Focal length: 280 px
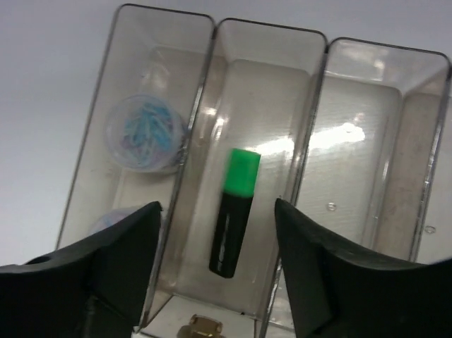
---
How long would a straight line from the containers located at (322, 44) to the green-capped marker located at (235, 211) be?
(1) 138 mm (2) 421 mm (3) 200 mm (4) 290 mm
1
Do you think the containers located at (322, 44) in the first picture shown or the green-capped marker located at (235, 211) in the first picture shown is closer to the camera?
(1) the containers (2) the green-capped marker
1
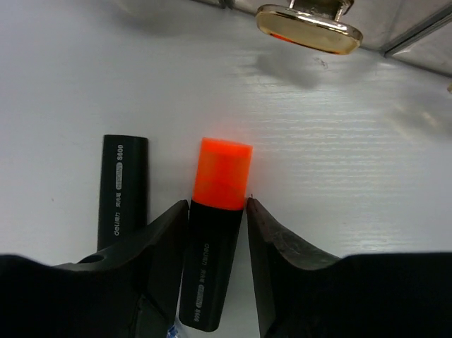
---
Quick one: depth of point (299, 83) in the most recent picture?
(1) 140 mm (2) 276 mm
1
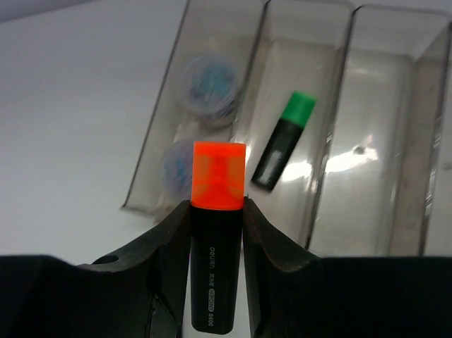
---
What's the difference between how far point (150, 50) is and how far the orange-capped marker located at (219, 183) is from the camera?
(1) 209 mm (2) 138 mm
1
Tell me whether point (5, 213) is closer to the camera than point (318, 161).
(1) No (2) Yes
1
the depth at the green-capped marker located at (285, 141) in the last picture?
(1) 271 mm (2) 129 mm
1
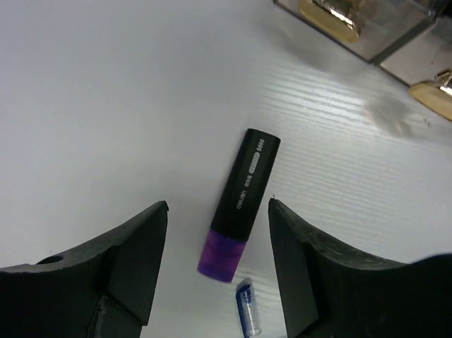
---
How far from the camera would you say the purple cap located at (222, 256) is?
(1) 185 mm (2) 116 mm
1
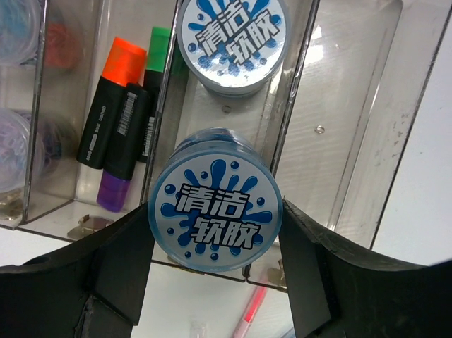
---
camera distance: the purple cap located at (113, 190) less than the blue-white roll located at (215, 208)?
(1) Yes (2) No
2
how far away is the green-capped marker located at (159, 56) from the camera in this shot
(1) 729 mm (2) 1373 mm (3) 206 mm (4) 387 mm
3
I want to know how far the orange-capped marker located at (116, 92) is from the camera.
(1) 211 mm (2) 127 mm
1
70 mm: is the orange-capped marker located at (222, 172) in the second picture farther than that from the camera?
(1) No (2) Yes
2
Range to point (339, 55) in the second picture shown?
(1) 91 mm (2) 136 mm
2
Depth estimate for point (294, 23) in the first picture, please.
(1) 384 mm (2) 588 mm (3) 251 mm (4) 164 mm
3
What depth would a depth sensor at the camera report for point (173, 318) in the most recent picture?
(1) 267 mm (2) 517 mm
1
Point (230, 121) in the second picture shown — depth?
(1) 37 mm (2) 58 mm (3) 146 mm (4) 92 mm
3
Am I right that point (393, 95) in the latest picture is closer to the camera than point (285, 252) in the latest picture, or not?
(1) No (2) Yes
1
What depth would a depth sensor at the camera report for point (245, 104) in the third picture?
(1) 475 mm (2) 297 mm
2
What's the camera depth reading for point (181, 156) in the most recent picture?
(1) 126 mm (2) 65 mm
1
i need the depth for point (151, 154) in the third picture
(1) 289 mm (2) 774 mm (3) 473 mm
1
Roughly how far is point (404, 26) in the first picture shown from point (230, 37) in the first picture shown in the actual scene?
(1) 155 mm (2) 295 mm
1
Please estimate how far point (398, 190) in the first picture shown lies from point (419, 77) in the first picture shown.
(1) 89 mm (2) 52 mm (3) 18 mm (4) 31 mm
1
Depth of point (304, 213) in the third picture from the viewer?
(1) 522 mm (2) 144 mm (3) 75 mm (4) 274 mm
4
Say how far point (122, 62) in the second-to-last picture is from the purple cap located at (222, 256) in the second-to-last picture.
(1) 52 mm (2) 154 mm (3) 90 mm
2
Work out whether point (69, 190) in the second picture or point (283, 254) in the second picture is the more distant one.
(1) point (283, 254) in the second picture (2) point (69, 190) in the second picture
2
